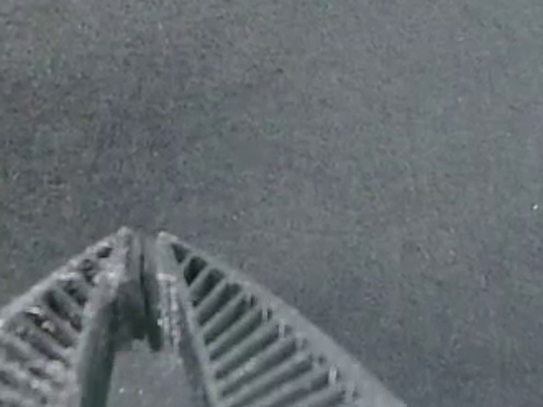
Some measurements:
**Question:** Depth-wise, how much farther is the spot at (463, 61) than the spot at (64, 202)?
1) 51 mm
2) 204 mm
3) 102 mm
**Answer:** 1

**Question:** Depth-wise, how much farther is the spot at (164, 150) than the spot at (33, 391)?
1) 131 mm
2) 240 mm
**Answer:** 1

**Question:** distance from the spot at (463, 61) to the spot at (207, 327)?
1) 183 mm
2) 271 mm
**Answer:** 1

**Question:** So how far is the spot at (156, 69) from the spot at (33, 391)?
1) 47 mm
2) 156 mm
3) 86 mm
**Answer:** 2

